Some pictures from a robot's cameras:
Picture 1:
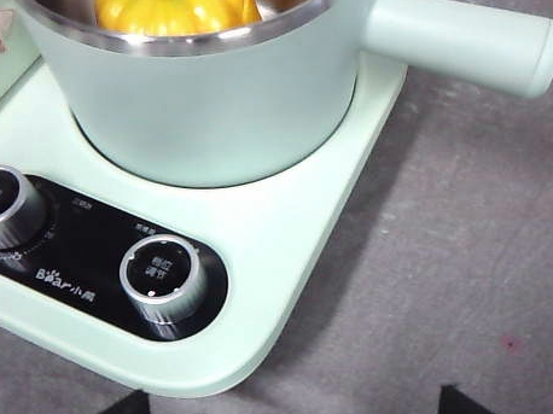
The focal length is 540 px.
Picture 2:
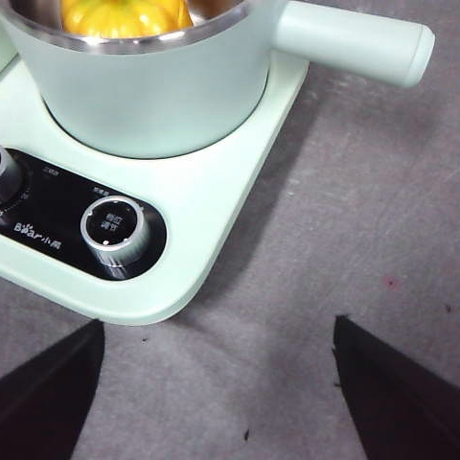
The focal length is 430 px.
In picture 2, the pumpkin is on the left.
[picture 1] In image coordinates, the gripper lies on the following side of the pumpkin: right.
